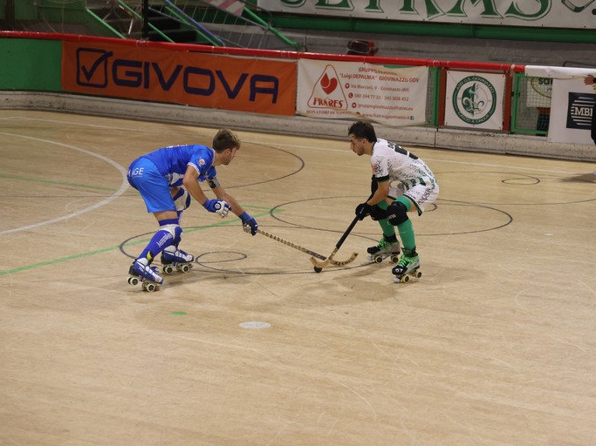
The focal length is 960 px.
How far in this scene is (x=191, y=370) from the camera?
259 inches

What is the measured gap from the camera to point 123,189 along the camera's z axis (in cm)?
1281

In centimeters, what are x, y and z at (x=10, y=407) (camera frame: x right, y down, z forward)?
(-177, 114, 589)

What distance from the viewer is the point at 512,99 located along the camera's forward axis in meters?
16.0

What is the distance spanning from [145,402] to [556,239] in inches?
240

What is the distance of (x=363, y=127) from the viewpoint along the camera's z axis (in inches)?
351

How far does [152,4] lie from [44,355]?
1897 centimetres

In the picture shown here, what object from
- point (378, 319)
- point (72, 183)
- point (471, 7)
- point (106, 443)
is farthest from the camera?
point (471, 7)

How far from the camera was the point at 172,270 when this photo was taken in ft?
29.6

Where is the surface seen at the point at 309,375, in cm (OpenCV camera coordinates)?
(8, 105, 653)

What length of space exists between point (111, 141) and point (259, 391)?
36.5ft

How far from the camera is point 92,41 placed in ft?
63.9

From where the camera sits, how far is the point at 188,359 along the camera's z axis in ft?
22.3

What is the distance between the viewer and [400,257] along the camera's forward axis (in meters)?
9.79

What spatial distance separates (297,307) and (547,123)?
361 inches

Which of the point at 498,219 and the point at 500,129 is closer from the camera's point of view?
the point at 498,219

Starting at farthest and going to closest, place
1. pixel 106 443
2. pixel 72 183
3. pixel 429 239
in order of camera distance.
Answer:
pixel 72 183
pixel 429 239
pixel 106 443

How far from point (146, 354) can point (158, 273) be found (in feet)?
6.18

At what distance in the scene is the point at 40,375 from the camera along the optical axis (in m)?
6.44

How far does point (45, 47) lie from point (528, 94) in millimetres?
10153

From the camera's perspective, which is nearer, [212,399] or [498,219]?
[212,399]

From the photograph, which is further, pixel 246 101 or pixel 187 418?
pixel 246 101

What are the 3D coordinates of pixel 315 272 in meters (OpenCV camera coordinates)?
(0.17, 0.48, 9.27)
